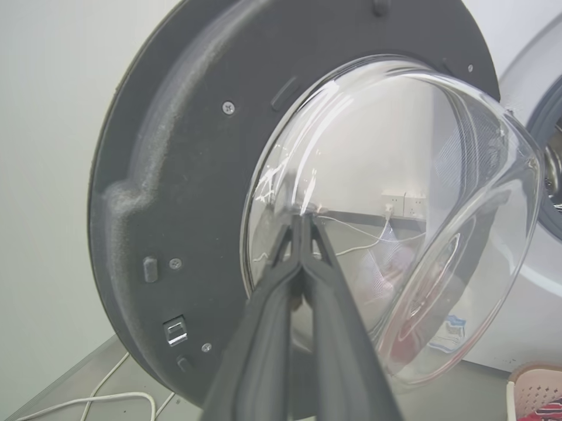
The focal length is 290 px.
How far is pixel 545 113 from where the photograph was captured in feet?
1.149

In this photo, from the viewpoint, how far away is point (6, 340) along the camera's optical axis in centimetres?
70.8

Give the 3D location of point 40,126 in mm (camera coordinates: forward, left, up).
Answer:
(615, 488, 172)

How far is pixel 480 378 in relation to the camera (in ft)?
1.853

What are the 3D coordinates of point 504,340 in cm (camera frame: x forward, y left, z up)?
(50.1, -42.9, -25.3)

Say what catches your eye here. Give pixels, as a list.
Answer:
- door (176,175)

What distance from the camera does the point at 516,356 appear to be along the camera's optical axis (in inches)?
19.74

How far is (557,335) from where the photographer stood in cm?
44.0

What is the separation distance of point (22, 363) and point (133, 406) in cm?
30.2

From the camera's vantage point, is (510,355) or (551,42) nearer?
(551,42)

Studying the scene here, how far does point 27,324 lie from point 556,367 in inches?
43.95

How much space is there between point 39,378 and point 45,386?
4.0 cm

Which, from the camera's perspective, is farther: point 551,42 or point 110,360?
point 110,360

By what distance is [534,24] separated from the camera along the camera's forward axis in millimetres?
306

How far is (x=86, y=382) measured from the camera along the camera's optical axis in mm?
835

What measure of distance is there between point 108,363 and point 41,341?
183 mm

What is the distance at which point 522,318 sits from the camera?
465 millimetres

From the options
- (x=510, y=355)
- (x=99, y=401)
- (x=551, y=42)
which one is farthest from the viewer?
(x=99, y=401)
